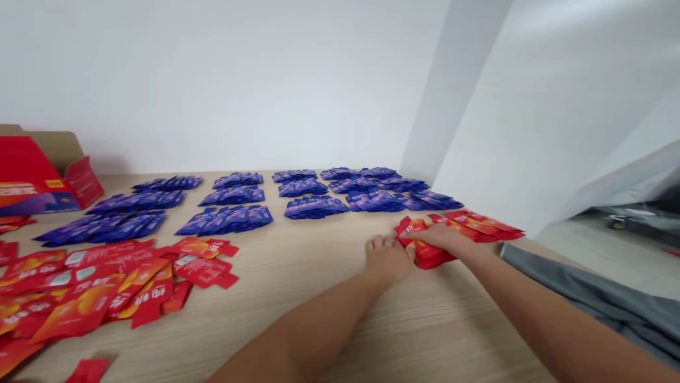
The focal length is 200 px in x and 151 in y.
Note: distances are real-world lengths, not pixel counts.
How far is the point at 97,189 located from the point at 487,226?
3.775ft

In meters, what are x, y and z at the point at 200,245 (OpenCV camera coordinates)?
(-0.298, 0.154, 0.406)

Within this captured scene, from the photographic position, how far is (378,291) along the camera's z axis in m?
0.315

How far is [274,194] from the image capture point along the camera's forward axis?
69.5cm

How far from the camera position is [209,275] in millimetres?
344

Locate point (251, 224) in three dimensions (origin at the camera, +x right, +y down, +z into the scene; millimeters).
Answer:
(-217, 108, 479)

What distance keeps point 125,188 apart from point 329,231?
2.466ft

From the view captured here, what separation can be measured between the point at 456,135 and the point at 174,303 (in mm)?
1102

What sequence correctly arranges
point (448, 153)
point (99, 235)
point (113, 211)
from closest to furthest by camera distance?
point (99, 235), point (113, 211), point (448, 153)

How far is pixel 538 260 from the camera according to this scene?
47.8 centimetres

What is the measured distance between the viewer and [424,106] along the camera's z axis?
102.6 cm

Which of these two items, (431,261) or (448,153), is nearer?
(431,261)

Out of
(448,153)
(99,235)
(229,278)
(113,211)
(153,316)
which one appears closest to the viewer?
(153,316)

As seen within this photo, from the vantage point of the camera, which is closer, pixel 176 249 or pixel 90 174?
pixel 176 249

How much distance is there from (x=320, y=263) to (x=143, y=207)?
0.549 meters

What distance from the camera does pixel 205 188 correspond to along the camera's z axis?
2.301 ft

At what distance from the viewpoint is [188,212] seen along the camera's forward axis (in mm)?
541

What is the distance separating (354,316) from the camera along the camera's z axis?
0.270 meters

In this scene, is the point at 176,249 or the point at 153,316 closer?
the point at 153,316

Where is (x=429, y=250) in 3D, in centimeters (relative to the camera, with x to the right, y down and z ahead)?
(16.1, 14.4, 41.1)

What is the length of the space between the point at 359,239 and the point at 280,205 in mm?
276

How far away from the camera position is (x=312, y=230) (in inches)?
20.45

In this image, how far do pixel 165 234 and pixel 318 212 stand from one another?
37.9 cm
